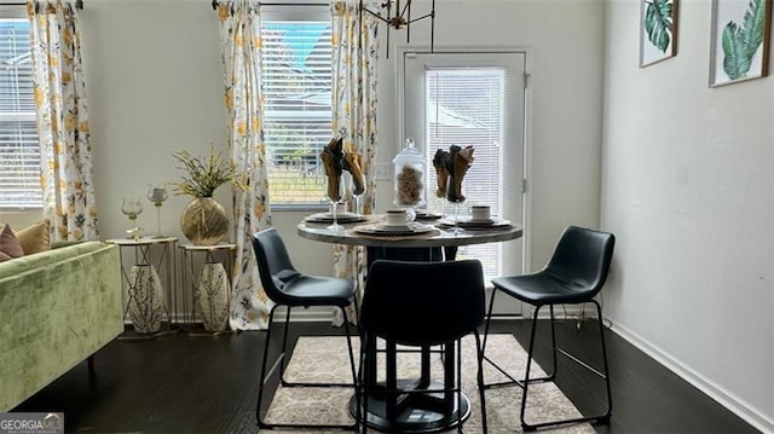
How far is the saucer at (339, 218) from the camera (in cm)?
264.6
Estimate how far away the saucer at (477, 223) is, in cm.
239.5
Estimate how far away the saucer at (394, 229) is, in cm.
218.9
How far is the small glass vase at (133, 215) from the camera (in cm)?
381.2
